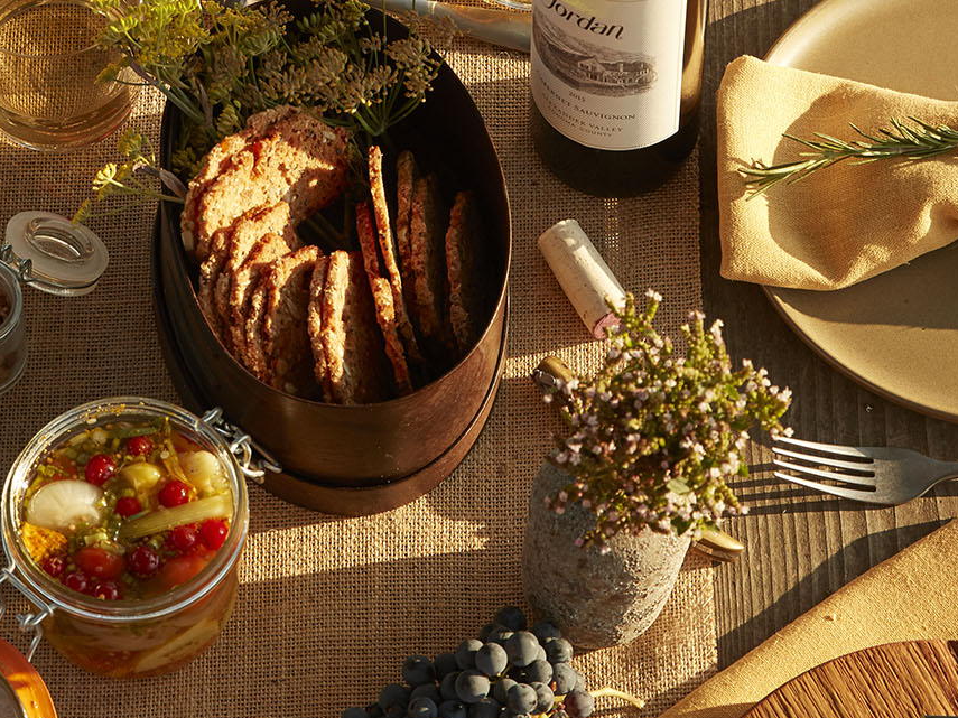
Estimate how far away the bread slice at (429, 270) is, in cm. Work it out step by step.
Endpoints: (411, 154), (433, 362)
Actual span ≈ 8.6 cm
Apparent span = √((433 - 411)² + (362 - 154)²) = 209 px
Focal length ≈ 2860 px
Depth = focal length × actual span / apparent span = 2860 × 8.6 / 209 = 117.7 cm
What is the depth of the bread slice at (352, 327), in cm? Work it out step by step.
Endpoints: (333, 252), (357, 404)
Actual span ≈ 6.2 cm
Apparent span = √((357 - 333)² + (404 - 252)²) = 154 px
Depth = focal length × actual span / apparent span = 2860 × 6.2 / 154 = 115.1 cm
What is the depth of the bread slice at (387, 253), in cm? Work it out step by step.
Endpoints: (368, 160), (413, 389)
Actual span ≈ 9.5 cm
Apparent span = √((413 - 368)² + (389 - 160)²) = 233 px
Depth = focal length × actual span / apparent span = 2860 × 9.5 / 233 = 116.6 cm
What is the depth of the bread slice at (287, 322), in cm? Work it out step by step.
Endpoints: (304, 245), (303, 397)
Actual span ≈ 6.2 cm
Apparent span = √((304 - 303)² + (397 - 245)²) = 152 px
Depth = focal length × actual span / apparent span = 2860 × 6.2 / 152 = 116.7 cm
